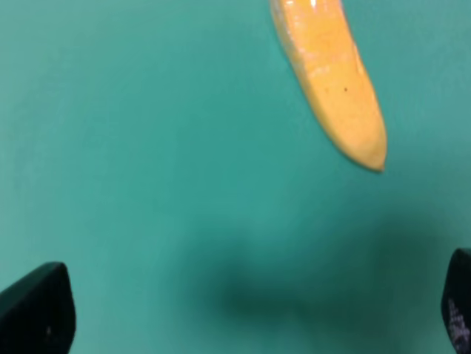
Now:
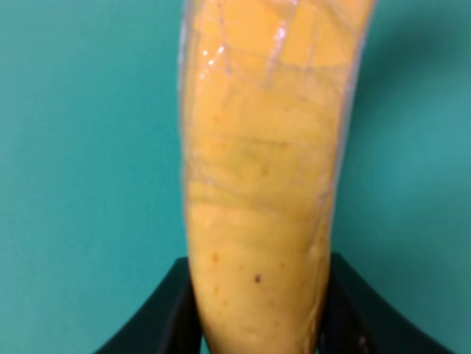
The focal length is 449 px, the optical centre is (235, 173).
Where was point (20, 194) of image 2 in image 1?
[83, 146]
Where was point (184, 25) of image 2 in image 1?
out of view
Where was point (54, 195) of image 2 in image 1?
[115, 144]
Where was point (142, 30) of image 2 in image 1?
out of view
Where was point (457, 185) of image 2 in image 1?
out of view
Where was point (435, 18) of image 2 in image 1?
out of view
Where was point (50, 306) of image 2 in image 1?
[126, 251]
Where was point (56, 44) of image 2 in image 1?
out of view
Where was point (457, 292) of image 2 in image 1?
out of view
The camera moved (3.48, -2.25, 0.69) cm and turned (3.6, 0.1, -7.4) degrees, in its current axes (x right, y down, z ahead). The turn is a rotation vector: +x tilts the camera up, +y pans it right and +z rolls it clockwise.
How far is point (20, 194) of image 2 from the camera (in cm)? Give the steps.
Same point in image 1: (83, 146)
Lens distortion: small
Without the rotation = (83, 146) rotated by (-3.6, -0.1, 7.4) degrees = (86, 155)
Parallax in x = 86 - 20 = 66 px
Pixels from centre = 86 - 235 = -149 px
Depth = (focal length * move right - pixels from centre * move ahead) / parallax = (449 * 3.48 - (-149) * 0.69) / 66 = (1562.52 - (-102.81)) / 66 = 1665.33 / 66 = 25.2 cm
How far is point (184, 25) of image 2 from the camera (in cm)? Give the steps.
Same point in image 1: out of view, so can't triangulate
Depth by eye ~ 25.4 cm
